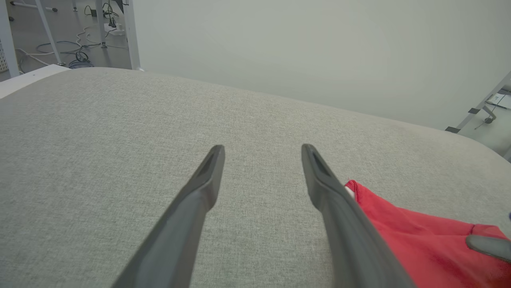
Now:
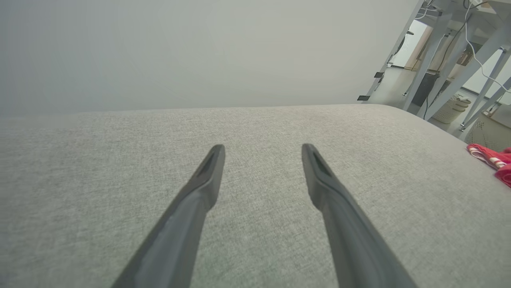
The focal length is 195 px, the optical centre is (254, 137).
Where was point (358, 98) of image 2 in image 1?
[447, 129]
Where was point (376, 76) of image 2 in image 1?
[471, 111]
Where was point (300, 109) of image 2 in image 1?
[385, 119]
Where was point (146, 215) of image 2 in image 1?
[309, 136]
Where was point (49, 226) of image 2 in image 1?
[278, 129]
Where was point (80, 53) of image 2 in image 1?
[248, 57]
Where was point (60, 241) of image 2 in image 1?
[284, 134]
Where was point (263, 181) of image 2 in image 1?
[357, 143]
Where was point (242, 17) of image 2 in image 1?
[356, 46]
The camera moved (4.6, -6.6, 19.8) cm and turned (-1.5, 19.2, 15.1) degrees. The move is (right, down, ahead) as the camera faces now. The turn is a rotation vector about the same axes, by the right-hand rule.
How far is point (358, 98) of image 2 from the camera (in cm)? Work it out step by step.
Match in image 1: (447, 129)
Lens distortion: too large to triangulate
Depth by eye ≈ 74.5 cm
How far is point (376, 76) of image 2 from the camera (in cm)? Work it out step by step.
Match in image 1: (471, 111)
Lens distortion: too large to triangulate
Depth by eye ≈ 70.2 cm
